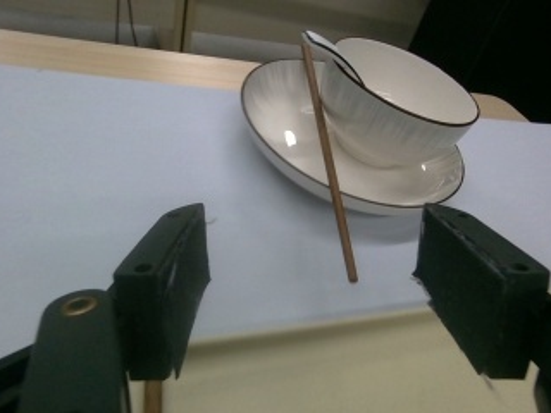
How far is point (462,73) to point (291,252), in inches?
51.8
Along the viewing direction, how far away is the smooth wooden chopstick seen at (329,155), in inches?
9.0
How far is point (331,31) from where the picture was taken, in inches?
60.5
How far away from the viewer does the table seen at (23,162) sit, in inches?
8.4
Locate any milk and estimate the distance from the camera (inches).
Not in frame
